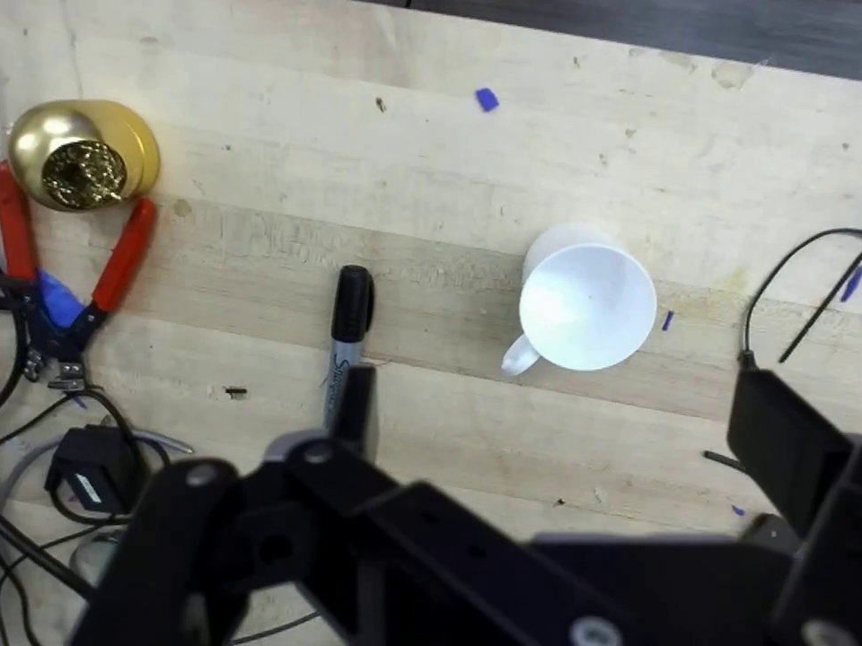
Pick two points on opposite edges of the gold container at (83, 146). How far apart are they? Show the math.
True size ≈ 6.4 cm
Edges: (80, 100), (87, 210)
Size in pixels = √((87 − 80)² + (210 − 100)²) = 110 px
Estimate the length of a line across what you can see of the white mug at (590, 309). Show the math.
True size ≈ 7.3 cm
Edges: (520, 294), (653, 323)
Size in pixels = √((653 − 520)² + (323 − 294)²) = 136 px
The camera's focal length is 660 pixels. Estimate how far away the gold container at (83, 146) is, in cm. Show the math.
Distance from the camera = focal length × true size ÷ size in pixels = 660 × 6.4 ÷ 110 = 38.4 cm
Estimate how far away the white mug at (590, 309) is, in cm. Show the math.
Distance from the camera = focal length × true size ÷ size in pixels = 660 × 7.3 ÷ 136 = 35.4 cm
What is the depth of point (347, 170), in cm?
42.7
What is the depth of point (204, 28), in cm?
40.6
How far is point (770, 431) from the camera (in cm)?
14.3
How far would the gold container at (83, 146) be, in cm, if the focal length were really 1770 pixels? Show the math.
Distance from the camera = focal length × true size ÷ size in pixels = 1770 × 6.4 ÷ 110 = 103.0 cm
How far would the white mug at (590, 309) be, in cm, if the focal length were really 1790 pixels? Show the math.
Distance from the camera = focal length × true size ÷ size in pixels = 1790 × 7.3 ÷ 136 = 96.1 cm
